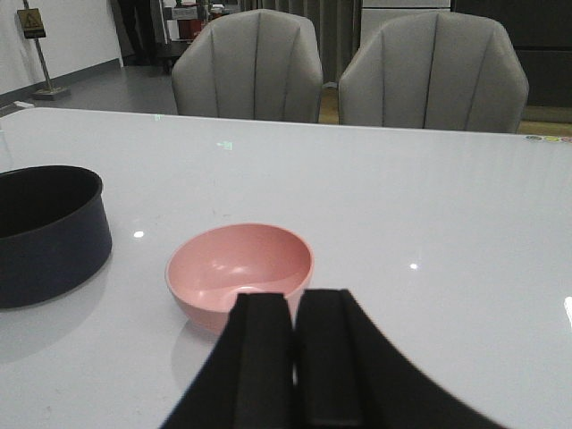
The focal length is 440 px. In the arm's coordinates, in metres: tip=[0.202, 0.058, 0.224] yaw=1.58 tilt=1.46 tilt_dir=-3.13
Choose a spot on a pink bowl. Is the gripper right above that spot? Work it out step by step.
Pink bowl: at (245, 258)
Spot straight below the gripper: (294, 325)
Gap right in the image: about -0.057 m
Gap up in the image: about 0.296 m
Image right, in the arm's axes = (cos(yaw), sin(yaw)) = (cos(1.58), sin(1.58)) = (-0.009, 1.000)
Image up, in the arm's axes = (-sin(yaw), cos(yaw)) = (-1.000, -0.009)
Move = gap right * image right + gap up * image up = -0.057 * (-0.009, 1.000) + 0.296 * (-1.000, -0.009) = (-0.295, -0.060) m
Goal = tip + move = (0.202, 0.058) + (-0.295, -0.060) = (-0.093, -0.002) m
Length of the move = sqrt((-0.295)^2 + (-0.060)^2) = 0.301 m
Lined up (within 0.02 m)? 0.301 >= 0.02, so no
